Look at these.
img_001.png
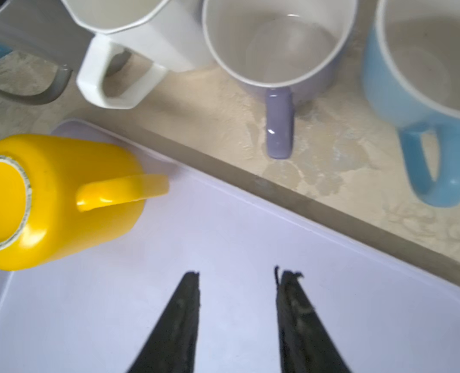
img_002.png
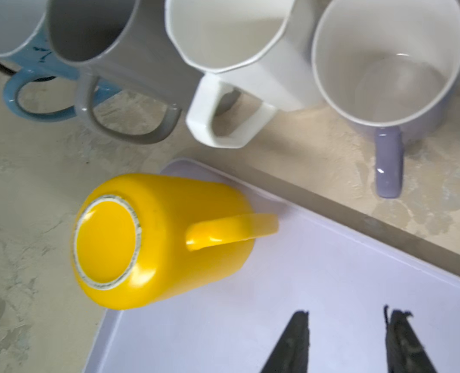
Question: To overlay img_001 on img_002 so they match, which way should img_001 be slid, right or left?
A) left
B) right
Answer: B

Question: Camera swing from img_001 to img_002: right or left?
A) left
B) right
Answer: A

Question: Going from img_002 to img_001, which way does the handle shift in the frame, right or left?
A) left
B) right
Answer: A

